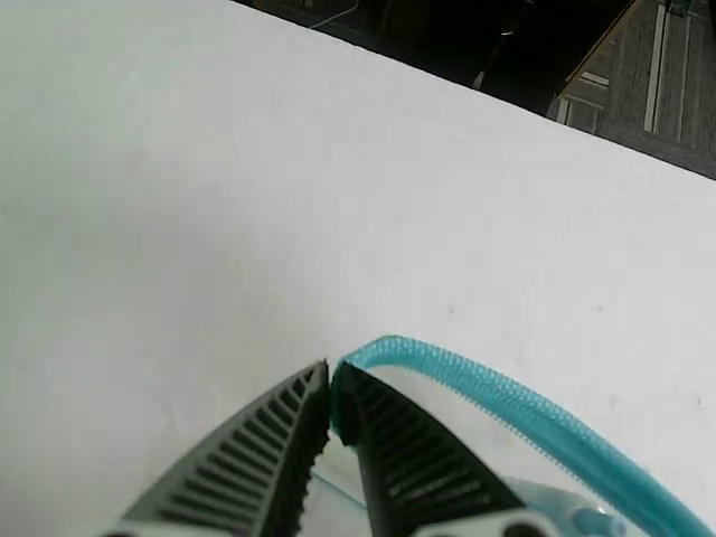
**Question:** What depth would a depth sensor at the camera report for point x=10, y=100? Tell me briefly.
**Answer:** Maybe 12.9 inches.

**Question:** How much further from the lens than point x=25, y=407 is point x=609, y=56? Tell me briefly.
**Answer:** Something like 42.7 inches.

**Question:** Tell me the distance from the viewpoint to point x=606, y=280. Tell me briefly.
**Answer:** About 13.0 inches from the camera.

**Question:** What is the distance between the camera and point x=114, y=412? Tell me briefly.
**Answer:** Looks like 11.0 inches.

